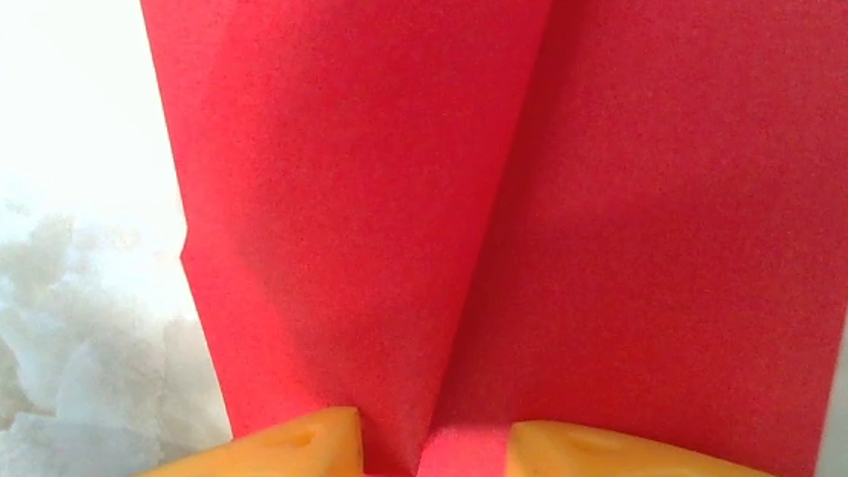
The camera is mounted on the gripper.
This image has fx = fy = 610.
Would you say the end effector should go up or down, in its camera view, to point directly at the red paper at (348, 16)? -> up
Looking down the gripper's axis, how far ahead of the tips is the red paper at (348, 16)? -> 1.1 cm
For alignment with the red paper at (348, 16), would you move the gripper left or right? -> left
